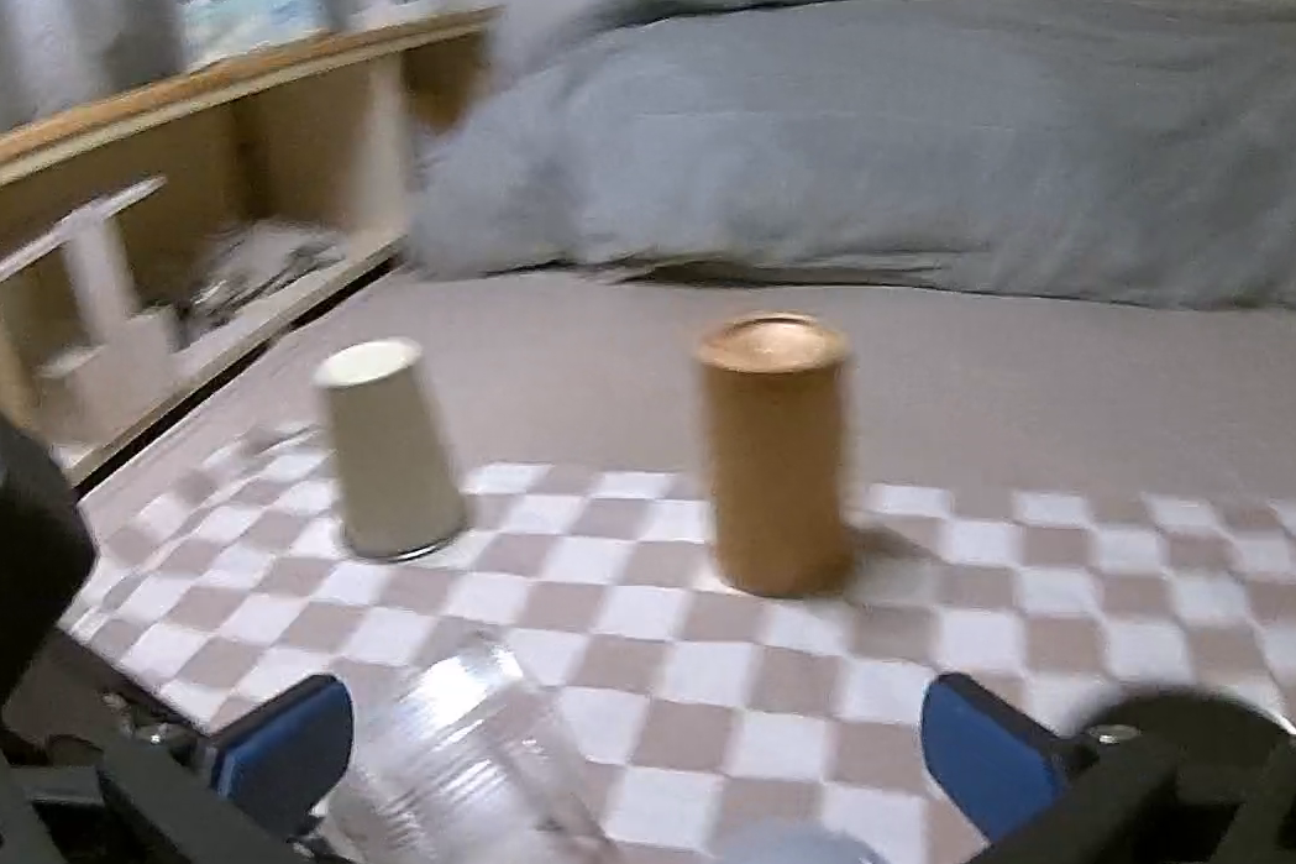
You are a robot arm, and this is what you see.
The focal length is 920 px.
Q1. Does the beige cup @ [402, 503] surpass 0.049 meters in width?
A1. Yes.

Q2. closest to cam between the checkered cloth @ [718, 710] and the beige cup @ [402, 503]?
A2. The checkered cloth is the nearer one.

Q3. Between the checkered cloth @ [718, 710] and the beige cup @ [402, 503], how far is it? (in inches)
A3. It's about 8.6 inches.

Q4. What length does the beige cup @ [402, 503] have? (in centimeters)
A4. 12.1 centimeters.

